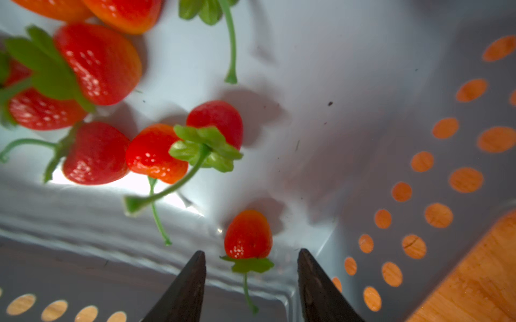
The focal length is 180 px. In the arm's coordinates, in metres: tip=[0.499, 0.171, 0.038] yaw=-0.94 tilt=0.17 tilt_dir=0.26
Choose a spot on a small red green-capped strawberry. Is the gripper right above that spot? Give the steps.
Small red green-capped strawberry: pixel (248, 239)
Where the gripper would land: (254, 260)
Gap right in the picture ≈ -0.003 m
Gap up in the picture ≈ 0.011 m
Picture right, in the arm's axes = (cos(yaw), sin(yaw)) = (cos(-0.94), sin(-0.94)) = (0.590, -0.808)
Picture up, in the arm's axes = (-sin(yaw), cos(yaw)) = (0.808, 0.590)
Move = gap right × picture right + gap up × picture up = -0.003 × (0.590, -0.808) + 0.011 × (0.808, 0.590) = (0.007, 0.009) m
Goal = tip + move = (0.499, 0.171) + (0.007, 0.009) = (0.506, 0.180) m
Distance to move = √(0.007² + 0.009²) = 0.011 m
Lined up (within 0.02 m)? 0.011 < 0.02, so yes
